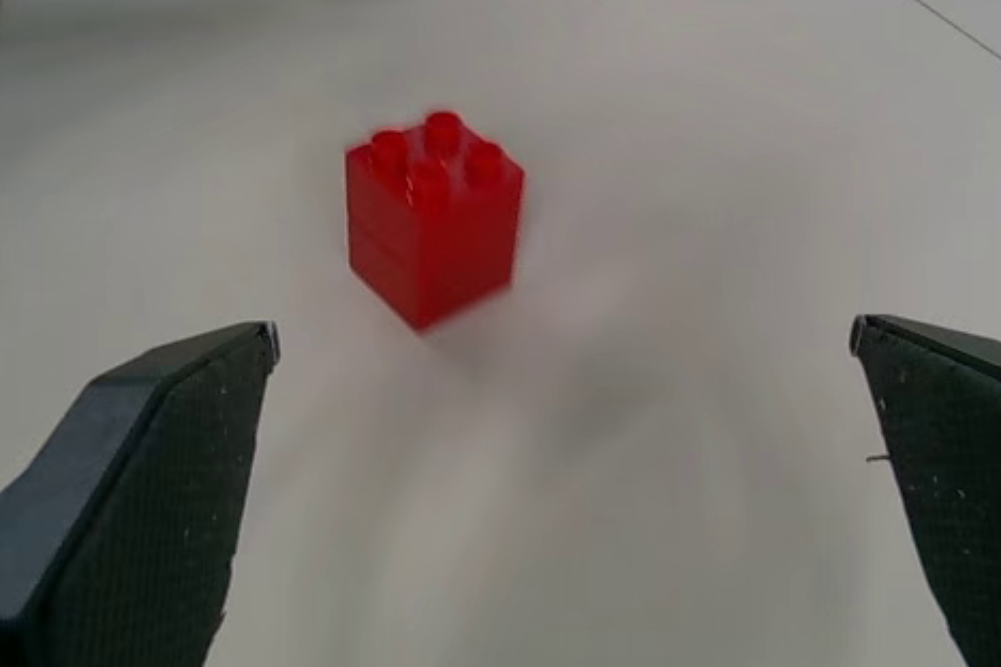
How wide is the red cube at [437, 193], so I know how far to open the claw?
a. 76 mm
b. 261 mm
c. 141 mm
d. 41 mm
d
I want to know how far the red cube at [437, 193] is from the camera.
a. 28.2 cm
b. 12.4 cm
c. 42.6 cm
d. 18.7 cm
d
